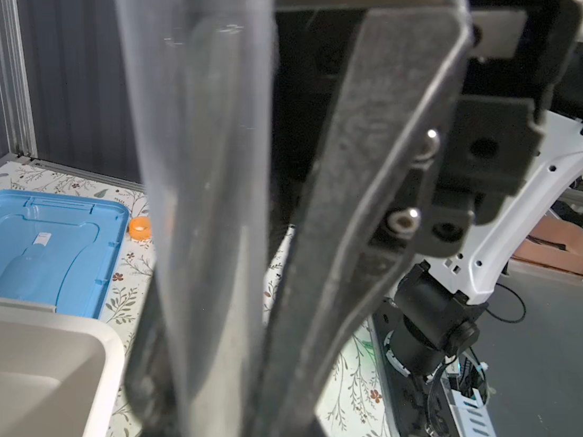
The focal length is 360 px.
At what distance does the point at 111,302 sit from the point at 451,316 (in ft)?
1.388

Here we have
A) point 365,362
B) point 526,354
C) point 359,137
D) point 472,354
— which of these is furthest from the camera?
point 526,354

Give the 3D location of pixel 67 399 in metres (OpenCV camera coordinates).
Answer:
(-0.184, 0.138, 0.278)

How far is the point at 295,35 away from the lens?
0.271 ft

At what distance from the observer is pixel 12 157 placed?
66.5 cm

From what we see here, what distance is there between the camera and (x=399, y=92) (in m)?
0.065

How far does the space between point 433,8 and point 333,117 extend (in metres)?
0.027

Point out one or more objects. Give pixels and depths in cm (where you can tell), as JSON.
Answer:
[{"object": "orange ring", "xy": [140, 227]}, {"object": "blue lid", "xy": [22, 248], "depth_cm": 48.0}]

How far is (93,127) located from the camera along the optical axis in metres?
0.684

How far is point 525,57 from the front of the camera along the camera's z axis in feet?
0.292

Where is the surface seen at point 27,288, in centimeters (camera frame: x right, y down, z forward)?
(-35.7, 9.0, 43.7)

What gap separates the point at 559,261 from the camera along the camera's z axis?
838 millimetres

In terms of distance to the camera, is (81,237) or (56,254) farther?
(81,237)

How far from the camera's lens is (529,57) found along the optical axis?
89mm

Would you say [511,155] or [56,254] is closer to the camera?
[511,155]

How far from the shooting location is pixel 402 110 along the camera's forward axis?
64 millimetres

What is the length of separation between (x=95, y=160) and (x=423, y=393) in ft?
2.335

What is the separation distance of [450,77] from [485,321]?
2.220ft
